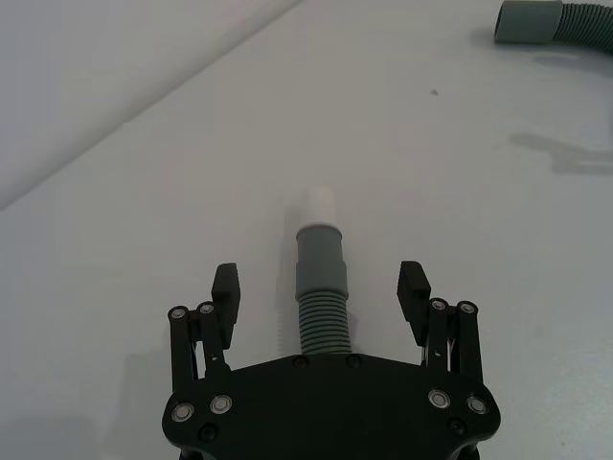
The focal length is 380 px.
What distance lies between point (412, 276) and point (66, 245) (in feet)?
0.538

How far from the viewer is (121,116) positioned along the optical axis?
24.8 cm

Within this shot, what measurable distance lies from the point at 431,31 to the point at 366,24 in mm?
51

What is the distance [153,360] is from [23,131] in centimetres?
16.0

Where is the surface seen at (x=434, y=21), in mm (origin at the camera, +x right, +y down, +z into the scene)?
(104, -169, 301)

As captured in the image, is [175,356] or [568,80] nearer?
[175,356]

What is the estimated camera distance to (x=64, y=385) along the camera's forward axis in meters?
0.153

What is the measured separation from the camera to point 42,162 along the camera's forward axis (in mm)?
218

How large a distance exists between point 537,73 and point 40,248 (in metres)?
0.335

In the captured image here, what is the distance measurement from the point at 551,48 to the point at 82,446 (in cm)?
38.4

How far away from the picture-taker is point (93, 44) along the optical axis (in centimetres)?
24.1

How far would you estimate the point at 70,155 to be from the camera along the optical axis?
0.227 metres

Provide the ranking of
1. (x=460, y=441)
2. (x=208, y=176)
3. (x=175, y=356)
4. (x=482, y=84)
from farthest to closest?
(x=482, y=84), (x=208, y=176), (x=175, y=356), (x=460, y=441)

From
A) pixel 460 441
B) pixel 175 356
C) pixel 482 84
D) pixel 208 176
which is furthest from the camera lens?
pixel 482 84

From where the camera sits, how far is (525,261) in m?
0.189

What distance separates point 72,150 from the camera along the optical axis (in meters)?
0.228

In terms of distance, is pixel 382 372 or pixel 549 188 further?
pixel 549 188

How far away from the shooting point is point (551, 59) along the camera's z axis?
281mm

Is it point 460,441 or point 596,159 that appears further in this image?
point 596,159

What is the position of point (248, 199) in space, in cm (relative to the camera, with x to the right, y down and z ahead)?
(-3.0, -1.7, 20.1)

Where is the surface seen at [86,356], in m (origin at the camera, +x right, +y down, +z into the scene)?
(-0.093, 0.053, 0.159)

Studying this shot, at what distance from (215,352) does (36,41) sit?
22.5 centimetres

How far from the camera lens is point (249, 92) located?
24.4 cm
